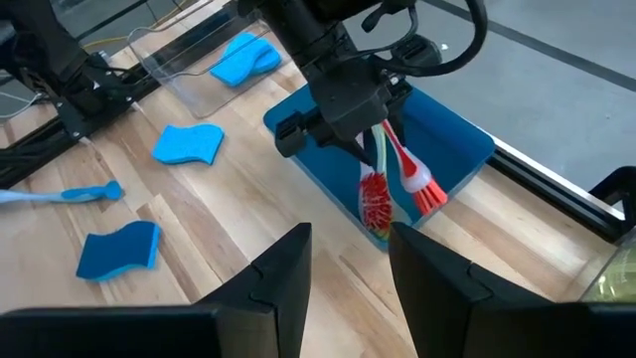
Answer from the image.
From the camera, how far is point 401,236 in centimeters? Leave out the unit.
9.2
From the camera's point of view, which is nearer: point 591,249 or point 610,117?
point 591,249
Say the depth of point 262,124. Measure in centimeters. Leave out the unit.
53.5
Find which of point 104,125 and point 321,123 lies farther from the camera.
point 104,125
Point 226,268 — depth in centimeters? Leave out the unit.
42.2
